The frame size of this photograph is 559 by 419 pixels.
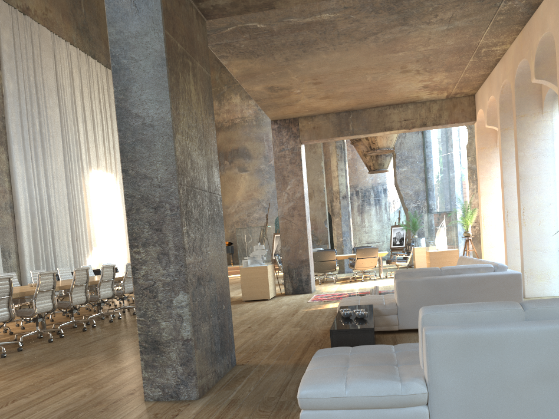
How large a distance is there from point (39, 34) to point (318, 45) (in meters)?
12.9

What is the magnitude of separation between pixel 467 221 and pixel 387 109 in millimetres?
3004

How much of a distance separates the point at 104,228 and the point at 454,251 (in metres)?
13.4

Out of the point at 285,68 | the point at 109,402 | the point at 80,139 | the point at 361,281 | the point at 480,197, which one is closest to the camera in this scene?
the point at 109,402

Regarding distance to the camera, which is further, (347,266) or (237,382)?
(347,266)

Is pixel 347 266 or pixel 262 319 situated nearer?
pixel 262 319

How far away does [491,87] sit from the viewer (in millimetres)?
9582

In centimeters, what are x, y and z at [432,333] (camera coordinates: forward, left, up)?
(262, -79, -64)

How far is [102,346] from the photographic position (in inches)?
257

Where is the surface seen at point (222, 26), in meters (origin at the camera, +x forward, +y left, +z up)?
(6.72, 0.70, 2.22)

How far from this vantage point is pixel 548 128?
8028 mm

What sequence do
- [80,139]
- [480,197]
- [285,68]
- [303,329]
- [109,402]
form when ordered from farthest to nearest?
1. [80,139]
2. [480,197]
3. [285,68]
4. [303,329]
5. [109,402]

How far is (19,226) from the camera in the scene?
48.7 ft

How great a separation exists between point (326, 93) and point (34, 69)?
11.0 m

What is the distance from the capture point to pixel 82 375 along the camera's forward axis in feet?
16.3

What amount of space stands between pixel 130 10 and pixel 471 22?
16.3ft

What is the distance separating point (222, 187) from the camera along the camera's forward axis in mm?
25983

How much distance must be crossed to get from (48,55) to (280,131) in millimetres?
9986

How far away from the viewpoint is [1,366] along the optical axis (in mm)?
5715

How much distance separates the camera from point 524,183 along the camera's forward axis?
316 inches

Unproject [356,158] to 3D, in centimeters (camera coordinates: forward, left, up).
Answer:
(2471, -359, 235)

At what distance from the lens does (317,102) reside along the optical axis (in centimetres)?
1057

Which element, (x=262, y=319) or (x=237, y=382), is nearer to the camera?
(x=237, y=382)
